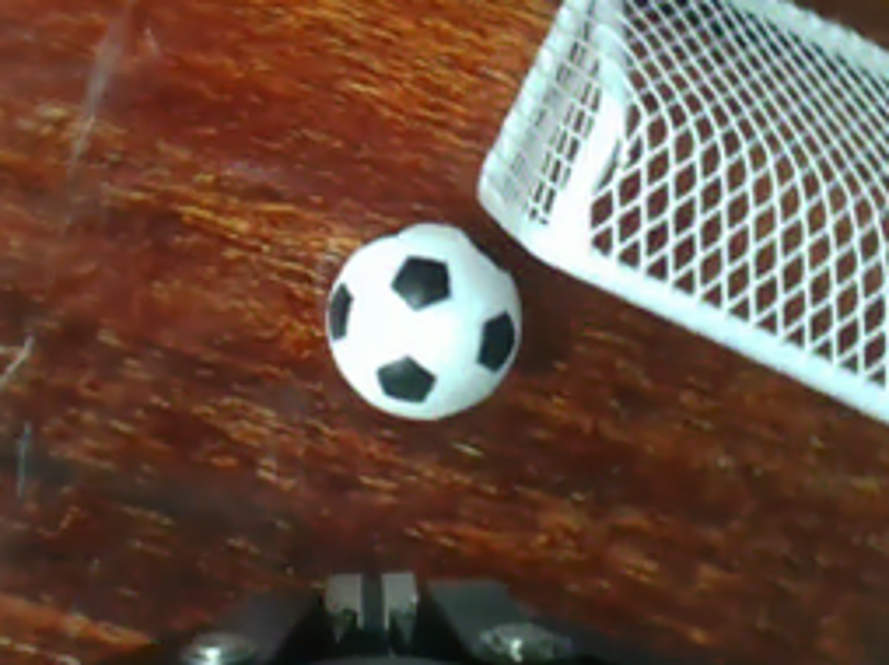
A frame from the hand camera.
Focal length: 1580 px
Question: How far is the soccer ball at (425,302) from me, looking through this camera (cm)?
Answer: It's roughly 27.2 centimetres from the lens.

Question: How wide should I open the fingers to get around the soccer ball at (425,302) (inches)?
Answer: Around 1.3 inches, I'd say.

